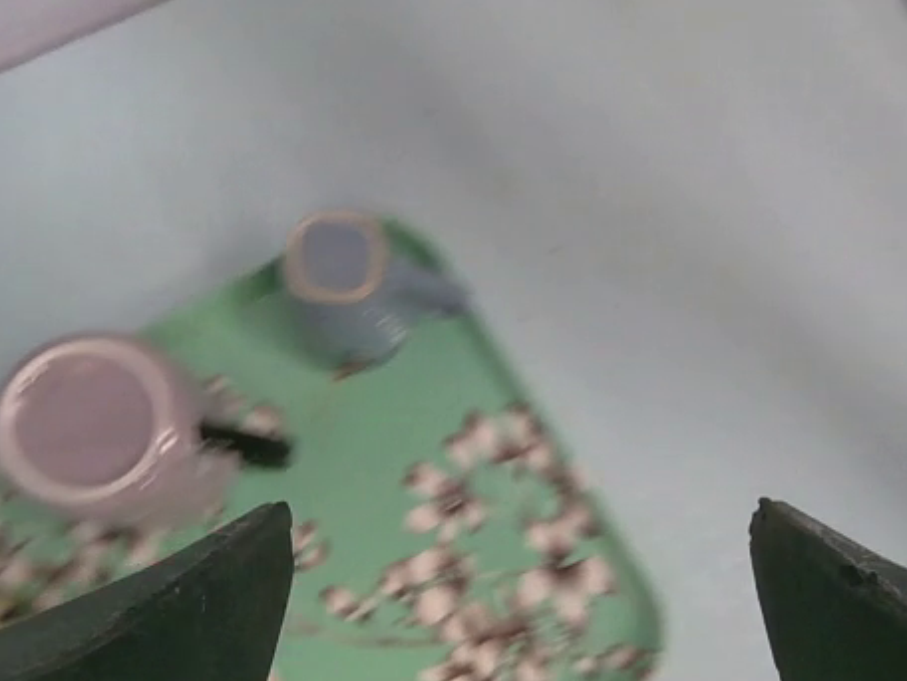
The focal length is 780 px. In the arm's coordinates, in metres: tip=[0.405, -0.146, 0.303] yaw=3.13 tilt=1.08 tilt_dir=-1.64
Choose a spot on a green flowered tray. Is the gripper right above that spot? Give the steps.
Green flowered tray: pixel (474, 612)
Going straight down, the gripper lands at: (473, 561)
Offset right in the image ~ 0.000 m
Offset up in the image ~ -0.027 m
Image right, in the arm's axes = (cos(yaw), sin(yaw)) = (cos(3.13), sin(3.13)) = (-1.000, 0.012)
Image up, in the arm's axes = (-sin(yaw), cos(yaw)) = (-0.012, -1.000)
Move = offset right * image right + offset up * image up = 0.000 * (-1.000, 0.012) + (-0.027) * (-0.012, -1.000) = (0.000, 0.027) m
Target = tip + move = (0.405, -0.146) + (0.000, 0.027) = (0.405, -0.119) m
Length of the move = sqrt(0.000**2 + 0.027**2) = 0.027 m
Lined up (within 0.02 m)? 0.027 >= 0.02, so no
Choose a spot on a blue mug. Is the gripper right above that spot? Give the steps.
Blue mug: pixel (359, 291)
Going straight down, the gripper lands at: (473, 561)
Offset right in the image ~ -0.056 m
Offset up in the image ~ 0.118 m
Image right, in the arm's axes = (cos(yaw), sin(yaw)) = (cos(3.13), sin(3.13)) = (-1.000, 0.012)
Image up, in the arm's axes = (-sin(yaw), cos(yaw)) = (-0.012, -1.000)
Move = offset right * image right + offset up * image up = -0.056 * (-1.000, 0.012) + 0.118 * (-0.012, -1.000) = (0.055, -0.119) m
Target = tip + move = (0.405, -0.146) + (0.055, -0.119) = (0.460, -0.265) m
Length of the move = sqrt(0.055**2 + (-0.119)**2) = 0.131 m
Lined up (within 0.02 m)? 0.131 >= 0.02, so no
